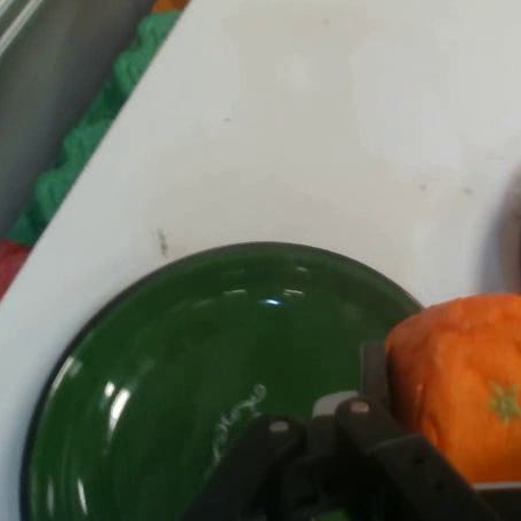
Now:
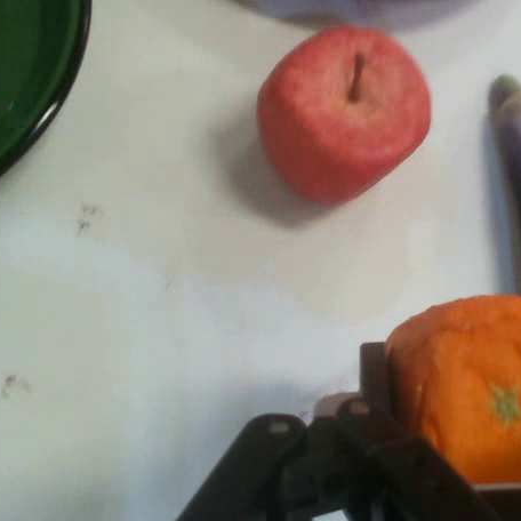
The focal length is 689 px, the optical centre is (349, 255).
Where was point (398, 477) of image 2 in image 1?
on the gripper
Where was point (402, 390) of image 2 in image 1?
moved
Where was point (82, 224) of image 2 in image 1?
out of view
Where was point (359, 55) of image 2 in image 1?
out of view
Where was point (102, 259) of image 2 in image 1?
out of view
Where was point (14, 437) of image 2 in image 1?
out of view
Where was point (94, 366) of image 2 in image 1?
out of view
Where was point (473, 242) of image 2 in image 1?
out of view
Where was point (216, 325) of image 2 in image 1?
out of view
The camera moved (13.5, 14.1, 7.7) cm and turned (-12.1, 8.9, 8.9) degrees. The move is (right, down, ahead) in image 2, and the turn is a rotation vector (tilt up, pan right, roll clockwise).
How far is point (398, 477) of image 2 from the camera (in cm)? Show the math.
In image 1: it moves with the camera, so can't triangulate
Depth by eye ~ 10.5 cm
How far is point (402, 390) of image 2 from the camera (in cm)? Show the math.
In image 1: it moved, so can't triangulate
Depth by eye ~ 15.9 cm
